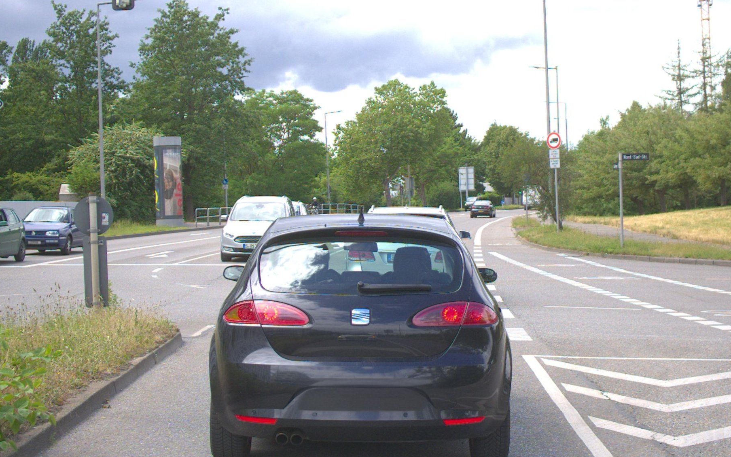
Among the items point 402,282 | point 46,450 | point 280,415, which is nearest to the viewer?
point 280,415

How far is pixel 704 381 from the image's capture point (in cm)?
1211

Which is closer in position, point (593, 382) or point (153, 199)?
point (593, 382)

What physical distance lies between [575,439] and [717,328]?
8416 millimetres

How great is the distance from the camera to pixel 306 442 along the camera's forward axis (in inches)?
283

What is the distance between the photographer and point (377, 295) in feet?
25.7

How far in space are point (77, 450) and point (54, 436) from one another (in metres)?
0.17

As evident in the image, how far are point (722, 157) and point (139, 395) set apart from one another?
174ft

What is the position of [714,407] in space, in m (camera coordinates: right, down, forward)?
(2.65, 1.36, 10.58)

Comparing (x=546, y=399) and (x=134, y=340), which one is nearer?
(x=546, y=399)

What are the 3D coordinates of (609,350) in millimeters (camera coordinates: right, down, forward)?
(2580, 1282, 14681)

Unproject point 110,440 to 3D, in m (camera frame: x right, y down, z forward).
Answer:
(-1.64, 1.35, 8.92)

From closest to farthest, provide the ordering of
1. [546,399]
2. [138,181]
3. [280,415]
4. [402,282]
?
[280,415] → [402,282] → [546,399] → [138,181]

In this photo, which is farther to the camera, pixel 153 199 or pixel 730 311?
pixel 153 199

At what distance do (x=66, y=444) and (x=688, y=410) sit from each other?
468 cm

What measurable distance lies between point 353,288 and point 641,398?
4299 millimetres

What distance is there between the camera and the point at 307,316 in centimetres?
724

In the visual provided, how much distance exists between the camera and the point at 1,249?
33056 millimetres

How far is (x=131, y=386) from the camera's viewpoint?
11.0 metres

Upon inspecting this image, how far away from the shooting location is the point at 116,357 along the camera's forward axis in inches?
462

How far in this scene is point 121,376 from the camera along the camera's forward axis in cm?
1110

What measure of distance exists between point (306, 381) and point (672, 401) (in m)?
4.67

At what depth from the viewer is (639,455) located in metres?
8.57
